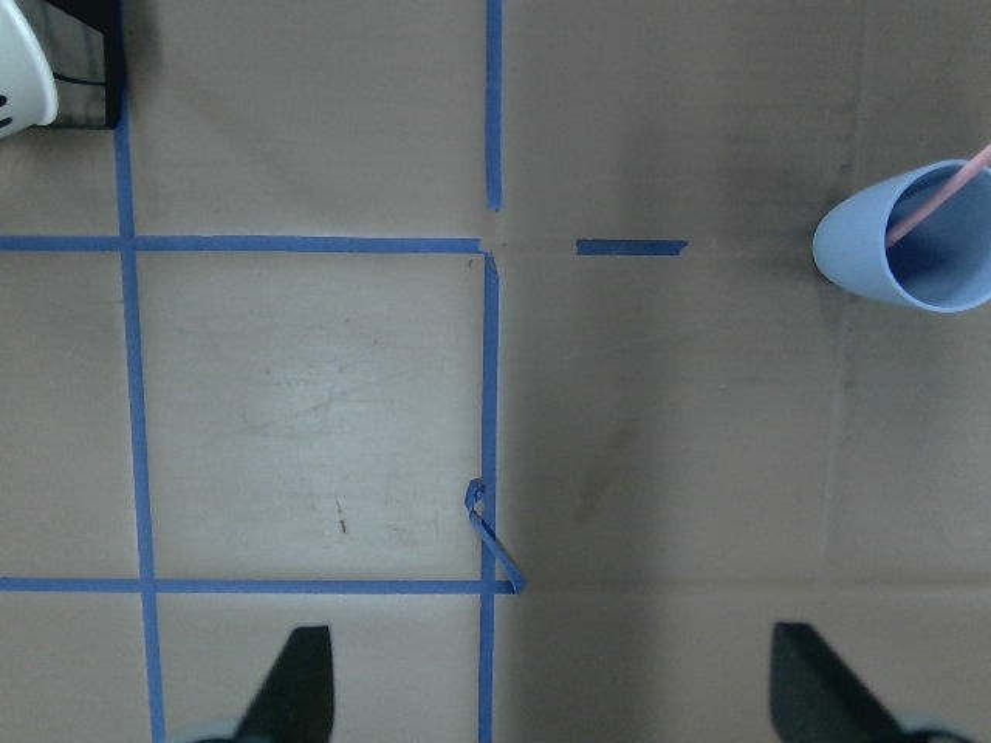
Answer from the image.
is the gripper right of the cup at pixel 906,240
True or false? false
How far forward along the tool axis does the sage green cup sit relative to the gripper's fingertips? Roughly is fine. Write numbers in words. sage green cup not visible
